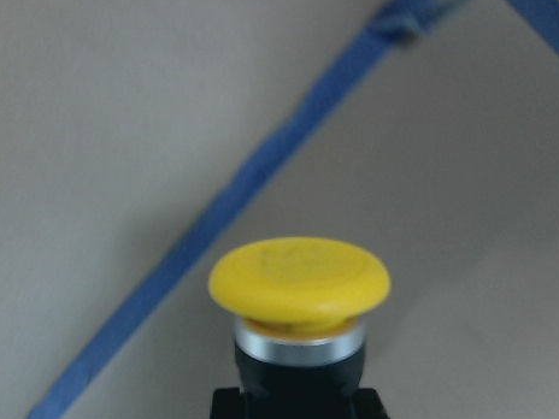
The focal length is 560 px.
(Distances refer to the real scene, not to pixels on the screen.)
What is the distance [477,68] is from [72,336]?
169mm

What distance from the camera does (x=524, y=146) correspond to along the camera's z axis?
0.19m

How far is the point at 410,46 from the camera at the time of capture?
0.18 metres

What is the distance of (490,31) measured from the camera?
0.588 ft

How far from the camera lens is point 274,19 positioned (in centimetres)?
17.7

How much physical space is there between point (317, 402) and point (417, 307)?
8.9 centimetres

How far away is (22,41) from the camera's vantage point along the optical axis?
0.580 feet

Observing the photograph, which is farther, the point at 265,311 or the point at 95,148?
the point at 95,148

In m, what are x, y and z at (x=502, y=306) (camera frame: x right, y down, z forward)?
(0.080, 0.035, 0.205)

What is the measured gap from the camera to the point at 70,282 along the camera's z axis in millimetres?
199

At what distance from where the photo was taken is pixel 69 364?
20.8 cm

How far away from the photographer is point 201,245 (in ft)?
0.64

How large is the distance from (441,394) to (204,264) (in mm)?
103

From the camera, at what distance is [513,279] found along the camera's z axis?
7.96 inches

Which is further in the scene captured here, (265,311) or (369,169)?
(369,169)

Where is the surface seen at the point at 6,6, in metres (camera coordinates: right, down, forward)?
(-0.086, -0.064, 0.174)

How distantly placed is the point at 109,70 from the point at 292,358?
11.2 cm

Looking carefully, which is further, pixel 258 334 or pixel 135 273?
pixel 135 273

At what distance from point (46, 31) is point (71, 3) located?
0.041ft

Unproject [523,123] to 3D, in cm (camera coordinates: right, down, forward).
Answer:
(7.9, -2.8, 18.7)
